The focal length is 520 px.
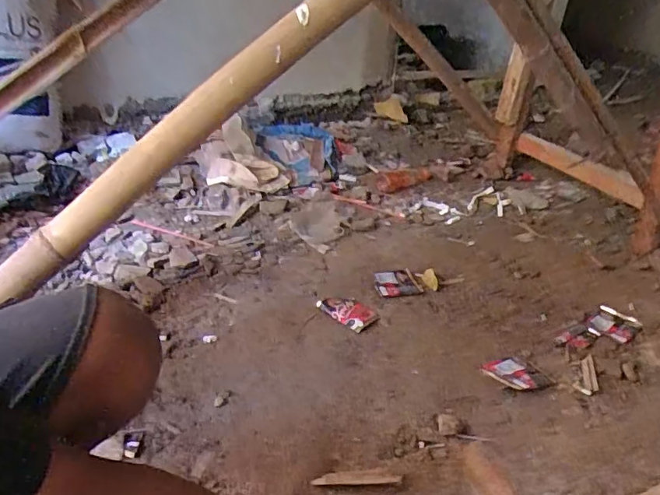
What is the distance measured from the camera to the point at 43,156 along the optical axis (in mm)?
1436

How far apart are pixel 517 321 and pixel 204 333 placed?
626mm

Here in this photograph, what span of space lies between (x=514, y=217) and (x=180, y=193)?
3.100 ft

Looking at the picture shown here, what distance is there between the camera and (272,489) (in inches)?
26.37

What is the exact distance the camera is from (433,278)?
111.7 centimetres

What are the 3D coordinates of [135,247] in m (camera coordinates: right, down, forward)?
(-0.430, 0.001, 1.138)

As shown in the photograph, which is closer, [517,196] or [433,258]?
[433,258]

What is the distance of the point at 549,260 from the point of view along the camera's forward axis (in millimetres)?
1272

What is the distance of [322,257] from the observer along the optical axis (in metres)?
1.192

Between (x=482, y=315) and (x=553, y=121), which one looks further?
(x=553, y=121)

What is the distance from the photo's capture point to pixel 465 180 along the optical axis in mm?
1669

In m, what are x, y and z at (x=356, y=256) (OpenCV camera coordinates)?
(0.061, 0.021, 1.207)

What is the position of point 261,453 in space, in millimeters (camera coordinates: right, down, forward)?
(-95, 287, 720)

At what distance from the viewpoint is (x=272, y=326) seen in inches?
37.79

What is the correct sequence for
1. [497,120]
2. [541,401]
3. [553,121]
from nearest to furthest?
[541,401], [497,120], [553,121]

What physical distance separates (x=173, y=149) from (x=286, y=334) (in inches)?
18.10

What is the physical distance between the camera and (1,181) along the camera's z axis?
1309 millimetres

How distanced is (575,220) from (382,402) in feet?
3.189

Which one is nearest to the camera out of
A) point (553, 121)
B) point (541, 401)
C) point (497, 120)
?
point (541, 401)

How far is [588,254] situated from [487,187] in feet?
1.297

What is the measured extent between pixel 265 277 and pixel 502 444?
22.37 inches

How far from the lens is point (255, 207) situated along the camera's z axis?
1.367 meters

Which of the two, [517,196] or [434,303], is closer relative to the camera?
[434,303]
